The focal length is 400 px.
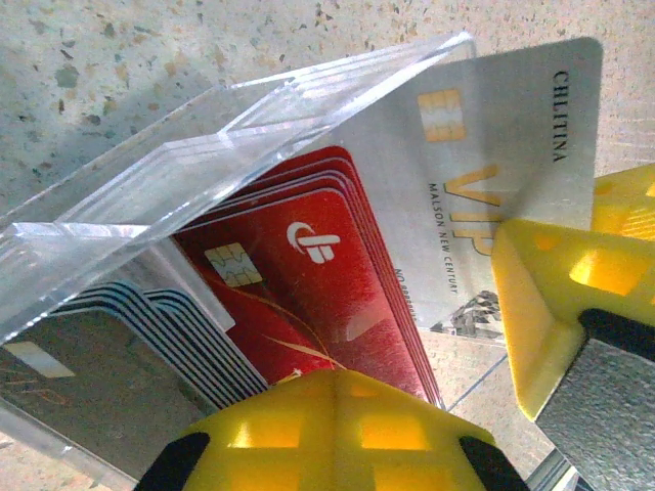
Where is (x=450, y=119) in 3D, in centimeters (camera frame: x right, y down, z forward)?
(2.6, -2.6, 8.3)

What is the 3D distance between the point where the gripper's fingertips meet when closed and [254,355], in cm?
2.2

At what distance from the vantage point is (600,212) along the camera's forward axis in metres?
0.09

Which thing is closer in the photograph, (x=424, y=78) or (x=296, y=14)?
(x=424, y=78)

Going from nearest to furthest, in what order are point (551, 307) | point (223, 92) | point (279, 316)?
point (551, 307), point (279, 316), point (223, 92)

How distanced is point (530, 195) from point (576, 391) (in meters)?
0.04

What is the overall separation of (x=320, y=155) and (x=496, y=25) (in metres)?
0.17

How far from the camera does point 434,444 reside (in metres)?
0.06

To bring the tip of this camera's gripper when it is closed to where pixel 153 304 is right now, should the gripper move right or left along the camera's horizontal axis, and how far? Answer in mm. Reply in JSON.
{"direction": "left", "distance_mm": 28}

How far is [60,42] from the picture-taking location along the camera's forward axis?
86 millimetres

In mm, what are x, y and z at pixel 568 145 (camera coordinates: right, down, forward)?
(46, -19, 76)

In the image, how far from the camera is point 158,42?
98mm

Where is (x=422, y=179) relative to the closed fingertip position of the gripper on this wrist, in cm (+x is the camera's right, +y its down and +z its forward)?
(2.1, -5.0, 0.2)

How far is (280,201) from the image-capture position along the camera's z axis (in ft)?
0.23

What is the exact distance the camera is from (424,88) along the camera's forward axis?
81 mm

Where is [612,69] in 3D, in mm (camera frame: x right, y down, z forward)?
(213, -132, 295)

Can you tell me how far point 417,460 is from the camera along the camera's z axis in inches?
2.26

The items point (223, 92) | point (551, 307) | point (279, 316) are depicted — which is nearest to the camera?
point (551, 307)

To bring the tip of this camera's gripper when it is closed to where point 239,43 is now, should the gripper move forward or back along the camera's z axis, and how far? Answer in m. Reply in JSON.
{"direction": "forward", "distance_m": 0.018}

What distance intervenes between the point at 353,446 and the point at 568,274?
0.05m

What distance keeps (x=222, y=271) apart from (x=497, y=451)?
0.06 m

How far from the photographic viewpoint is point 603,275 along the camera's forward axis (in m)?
0.07

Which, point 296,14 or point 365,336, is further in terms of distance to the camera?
point 296,14

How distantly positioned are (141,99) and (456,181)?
0.08 m

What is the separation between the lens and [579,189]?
80 millimetres

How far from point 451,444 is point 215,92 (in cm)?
10.1
